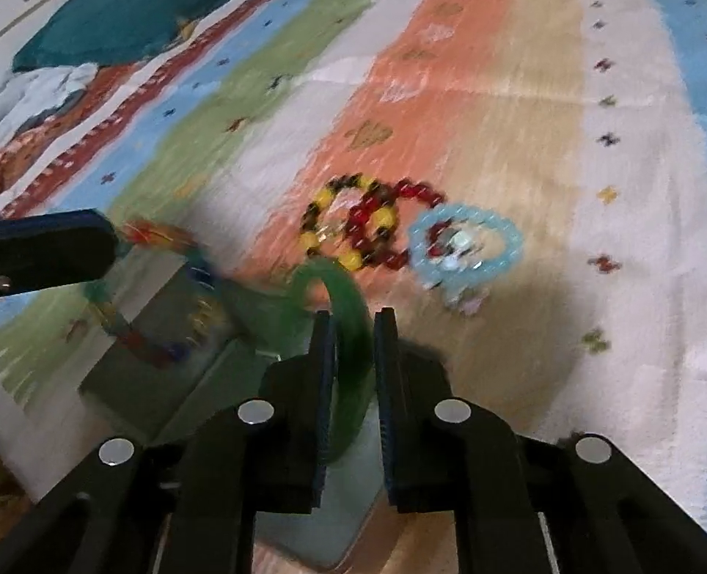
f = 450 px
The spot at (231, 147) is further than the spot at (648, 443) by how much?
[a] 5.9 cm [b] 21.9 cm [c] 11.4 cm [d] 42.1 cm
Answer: b
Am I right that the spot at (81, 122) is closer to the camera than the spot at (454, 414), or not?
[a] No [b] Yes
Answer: a
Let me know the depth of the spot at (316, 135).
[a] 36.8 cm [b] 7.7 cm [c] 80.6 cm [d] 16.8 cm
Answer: a
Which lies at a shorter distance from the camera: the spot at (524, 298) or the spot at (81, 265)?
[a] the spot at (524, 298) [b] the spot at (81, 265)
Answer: b
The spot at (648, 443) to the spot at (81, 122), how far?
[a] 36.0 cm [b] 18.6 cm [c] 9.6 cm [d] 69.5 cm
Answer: d
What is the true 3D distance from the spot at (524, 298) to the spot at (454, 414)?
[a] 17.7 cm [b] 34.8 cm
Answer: a
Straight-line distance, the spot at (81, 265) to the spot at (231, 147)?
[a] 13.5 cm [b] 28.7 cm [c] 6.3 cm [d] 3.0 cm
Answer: b
